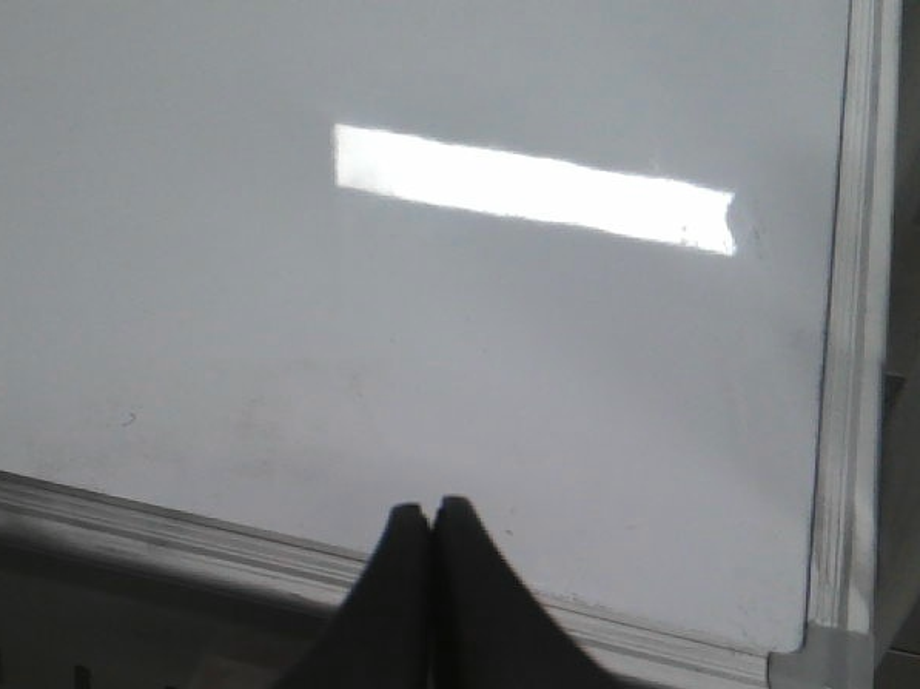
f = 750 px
To center on the bare whiteboard at 292,268, the arm must translate left.
Only counting the approach direction, the bare whiteboard at 292,268 is forward of the fingertip plane by 16 centimeters.
